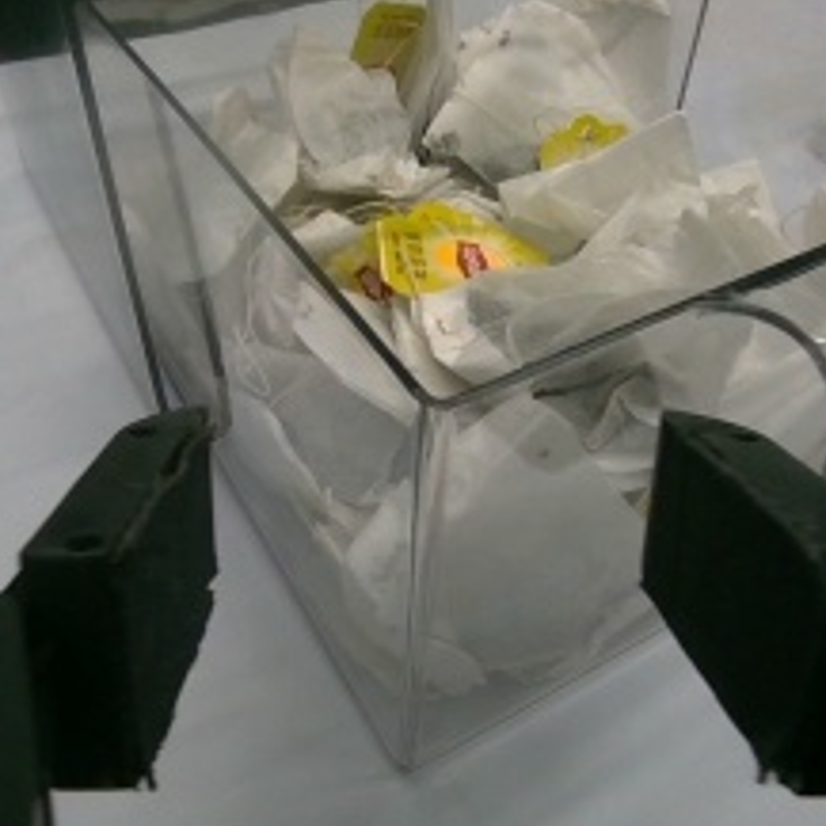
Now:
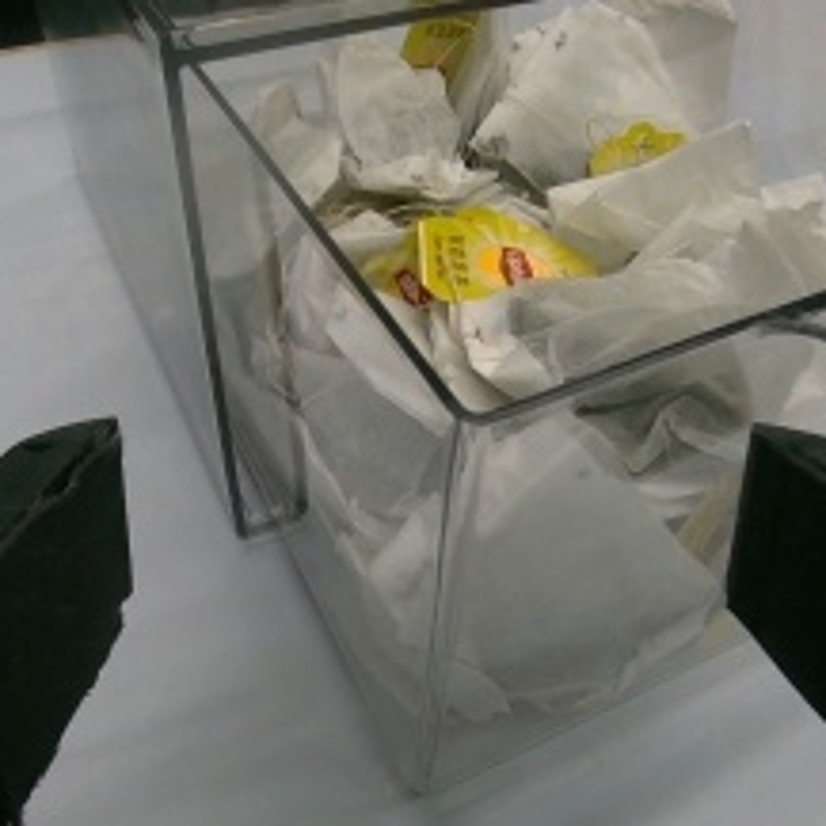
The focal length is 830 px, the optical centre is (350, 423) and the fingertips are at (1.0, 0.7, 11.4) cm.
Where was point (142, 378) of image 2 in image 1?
[95, 355]
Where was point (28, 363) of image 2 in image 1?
out of view
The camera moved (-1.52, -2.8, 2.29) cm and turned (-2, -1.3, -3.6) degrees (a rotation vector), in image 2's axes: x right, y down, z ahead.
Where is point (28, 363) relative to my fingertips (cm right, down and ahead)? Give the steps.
In image 1: out of view, so can't triangulate
Depth ≈ 23.3 cm
Right of the camera = (x - centre x) × depth / focal length = (28 - 350) × 23.3 / 830 = -9.0 cm
Down from the camera = (y - centre y) × depth / focal length = (363 - 423) × 23.3 / 830 = -1.7 cm
From the fingertips = (right, down, depth) - fingertips = (-9.0, -1.7, 23.3) - (1.0, 0.7, 11.4) = (-10.0, -2.4, 11.9) cm
Is that point where the fingertips would close? no
